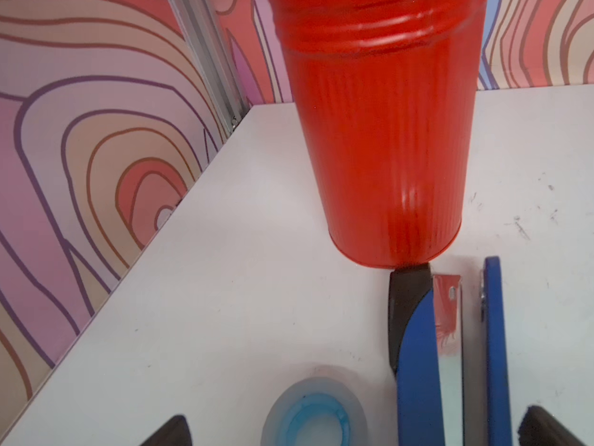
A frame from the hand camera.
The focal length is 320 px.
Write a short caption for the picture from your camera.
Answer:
Several objects stand close together on a white surface beside a wall of colourful swirls.
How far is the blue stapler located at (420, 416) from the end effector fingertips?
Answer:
2.3 inches.
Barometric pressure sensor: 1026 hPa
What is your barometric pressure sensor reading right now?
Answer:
My barometric pressure sensor reads 1026 hPa.
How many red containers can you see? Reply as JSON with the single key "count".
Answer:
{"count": 1}
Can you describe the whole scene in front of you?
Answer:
I see a white surface with a shiny red container that narrows towards its base. In front of it are a blue and black item that looks like a stapler and a translucent ring that looks like a roll of tape. Behind them are panels patterned with wavy bands of pink, purple, cream and orange.
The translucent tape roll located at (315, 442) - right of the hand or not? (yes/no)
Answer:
No.
